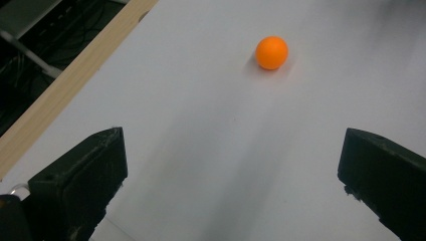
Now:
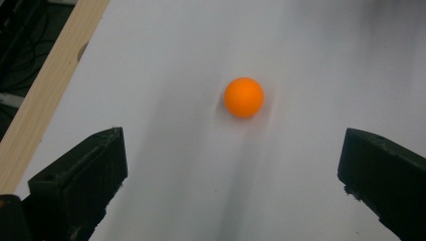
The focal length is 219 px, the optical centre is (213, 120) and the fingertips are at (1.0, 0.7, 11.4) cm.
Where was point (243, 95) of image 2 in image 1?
[271, 49]
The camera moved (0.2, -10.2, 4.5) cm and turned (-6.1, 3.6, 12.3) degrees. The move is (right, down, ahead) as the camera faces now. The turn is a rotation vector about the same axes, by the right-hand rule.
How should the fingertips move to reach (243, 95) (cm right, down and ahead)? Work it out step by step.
In image 1: (271, 49)
Lens distortion: small
With the camera's turn undone = (271, 49) rotated by (6.1, -3.6, -12.3) degrees = (239, 14)
Parallax in y = 14 - 95 = -81 px
Pixels from centre = 14 - 120 = -106 px
Depth = (focal length * move down - pixels from centre * move ahead) / parallax = (219 * (-10.2) - (-106) * 4.5) / (-81) = (-2233.8 - (-477)) / (-81) = -1756.8 / (-81) = 21.7 cm
Right of the camera = (x - centre x) * depth / focal length = (243 - 213) * 21.7 / 219 = 3.0 cm
Down from the camera = (y - centre y) * depth / focal length = (95 - 120) * 21.7 / 219 = -2.5 cm
From the fingertips = (right, down, depth) - fingertips = (3.0, -2.5, 21.7) - (1.0, 0.7, 11.4) = (2.0, -3.2, 10.3) cm
Between the fingers? no
